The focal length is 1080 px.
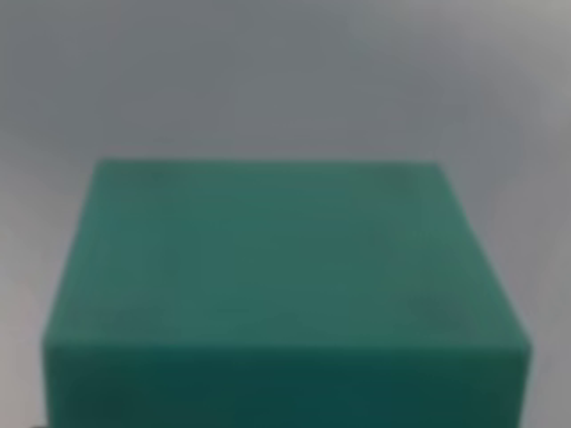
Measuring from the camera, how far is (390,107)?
0.630 feet

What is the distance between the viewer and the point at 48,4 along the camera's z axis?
0.19 meters

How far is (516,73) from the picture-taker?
0.19 meters

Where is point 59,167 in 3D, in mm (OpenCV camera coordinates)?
(-43, -9, 202)

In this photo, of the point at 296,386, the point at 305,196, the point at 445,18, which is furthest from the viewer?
the point at 445,18

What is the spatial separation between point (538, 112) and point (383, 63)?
2.8cm

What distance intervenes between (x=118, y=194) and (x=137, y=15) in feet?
0.25

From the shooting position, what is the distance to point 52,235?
20.8 cm

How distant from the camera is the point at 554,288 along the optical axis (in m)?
0.20

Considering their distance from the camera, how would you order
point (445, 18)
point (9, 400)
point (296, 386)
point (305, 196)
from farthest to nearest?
point (9, 400) > point (445, 18) > point (305, 196) > point (296, 386)

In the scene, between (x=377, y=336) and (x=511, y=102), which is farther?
(x=511, y=102)

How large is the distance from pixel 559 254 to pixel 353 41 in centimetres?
5.5

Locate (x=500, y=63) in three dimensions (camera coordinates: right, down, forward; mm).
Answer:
(37, -26, 187)

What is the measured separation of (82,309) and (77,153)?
4.31 inches

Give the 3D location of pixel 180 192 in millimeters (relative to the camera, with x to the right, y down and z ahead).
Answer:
(-12, -2, 122)

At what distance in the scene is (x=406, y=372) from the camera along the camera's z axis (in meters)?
0.09

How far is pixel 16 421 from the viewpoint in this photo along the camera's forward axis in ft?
0.74

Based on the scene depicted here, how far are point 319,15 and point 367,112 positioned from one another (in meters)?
0.02

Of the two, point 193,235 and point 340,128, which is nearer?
point 193,235

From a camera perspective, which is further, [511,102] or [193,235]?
[511,102]

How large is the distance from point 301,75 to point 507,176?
0.04m

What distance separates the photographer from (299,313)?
0.311ft

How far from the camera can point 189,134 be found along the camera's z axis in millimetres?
197
